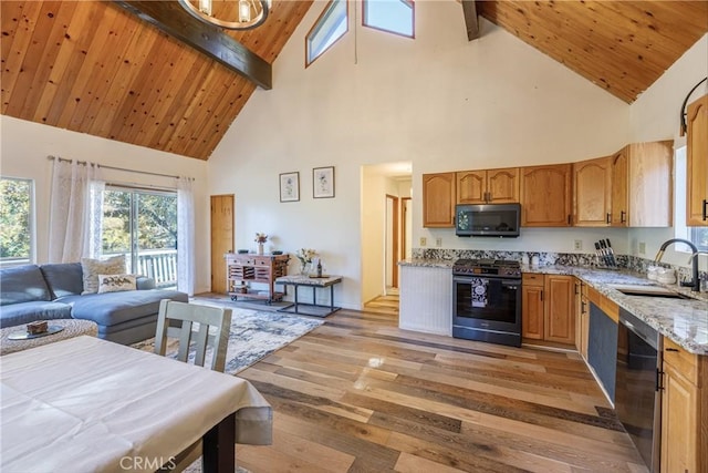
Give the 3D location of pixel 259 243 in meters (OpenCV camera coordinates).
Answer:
(-1.76, 0.12, 5.84)

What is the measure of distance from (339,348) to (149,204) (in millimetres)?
4638

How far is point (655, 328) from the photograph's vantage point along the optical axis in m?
1.62

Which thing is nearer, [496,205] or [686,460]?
[686,460]

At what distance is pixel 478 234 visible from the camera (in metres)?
4.02

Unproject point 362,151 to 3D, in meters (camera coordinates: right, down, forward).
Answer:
(0.13, -1.37, 5.03)

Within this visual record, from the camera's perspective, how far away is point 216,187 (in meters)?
6.59

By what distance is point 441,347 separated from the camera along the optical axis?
3570mm

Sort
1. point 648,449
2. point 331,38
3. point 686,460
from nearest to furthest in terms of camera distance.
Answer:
point 686,460 < point 648,449 < point 331,38

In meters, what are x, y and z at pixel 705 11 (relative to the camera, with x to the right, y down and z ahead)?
(2.26, -1.45, 2.02)

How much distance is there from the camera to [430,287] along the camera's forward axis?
159 inches

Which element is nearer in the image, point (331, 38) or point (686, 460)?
point (686, 460)

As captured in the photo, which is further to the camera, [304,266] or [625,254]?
[304,266]

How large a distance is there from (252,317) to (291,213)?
1.95m

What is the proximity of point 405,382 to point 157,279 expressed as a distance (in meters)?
5.29

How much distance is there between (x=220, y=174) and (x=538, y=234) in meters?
5.84

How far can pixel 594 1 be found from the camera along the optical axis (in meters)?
2.48

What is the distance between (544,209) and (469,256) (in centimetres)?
109

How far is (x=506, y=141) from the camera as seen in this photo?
414 cm

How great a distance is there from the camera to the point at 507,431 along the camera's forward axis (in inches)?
83.8

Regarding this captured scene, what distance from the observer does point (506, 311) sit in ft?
11.7

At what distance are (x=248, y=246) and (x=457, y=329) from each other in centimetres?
424

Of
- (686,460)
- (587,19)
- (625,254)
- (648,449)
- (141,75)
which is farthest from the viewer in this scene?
(141,75)
